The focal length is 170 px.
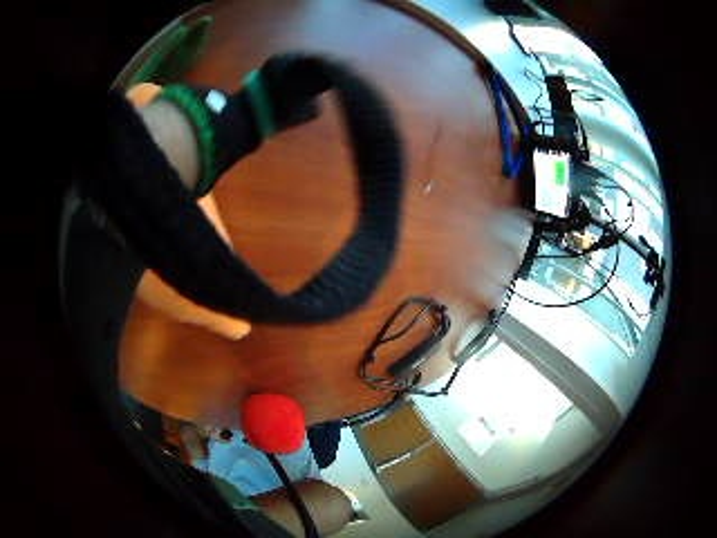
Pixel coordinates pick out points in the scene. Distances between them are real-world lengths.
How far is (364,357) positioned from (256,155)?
0.743 ft

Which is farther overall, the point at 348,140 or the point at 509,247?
the point at 509,247

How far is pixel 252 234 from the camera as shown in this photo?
9.1 centimetres

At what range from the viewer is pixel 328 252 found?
0.120 m

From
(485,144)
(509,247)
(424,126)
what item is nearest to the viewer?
(424,126)

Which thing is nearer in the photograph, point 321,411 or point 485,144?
point 485,144

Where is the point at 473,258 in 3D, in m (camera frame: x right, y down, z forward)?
(0.162, 0.000, 0.221)

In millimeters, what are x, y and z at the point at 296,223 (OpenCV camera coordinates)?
(-43, -23, 102)

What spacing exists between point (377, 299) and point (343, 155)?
0.413 feet

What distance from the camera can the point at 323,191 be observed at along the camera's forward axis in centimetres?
10.2

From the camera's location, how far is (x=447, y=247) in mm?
181

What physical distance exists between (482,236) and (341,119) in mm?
230

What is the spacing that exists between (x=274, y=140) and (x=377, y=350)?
23.3 centimetres

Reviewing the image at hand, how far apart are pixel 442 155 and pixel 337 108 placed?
0.100 metres

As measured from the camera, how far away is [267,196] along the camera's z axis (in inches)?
3.45

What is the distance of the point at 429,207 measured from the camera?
0.145 meters

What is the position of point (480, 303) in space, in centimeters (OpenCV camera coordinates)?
(25.5, 9.8, 31.6)

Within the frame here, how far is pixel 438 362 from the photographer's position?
34.4cm

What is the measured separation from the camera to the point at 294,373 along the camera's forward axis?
0.507ft

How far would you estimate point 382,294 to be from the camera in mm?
162

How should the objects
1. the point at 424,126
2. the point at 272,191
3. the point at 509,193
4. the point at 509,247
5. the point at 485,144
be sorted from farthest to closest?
the point at 509,247
the point at 509,193
the point at 485,144
the point at 424,126
the point at 272,191

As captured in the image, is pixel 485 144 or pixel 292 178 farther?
pixel 485 144
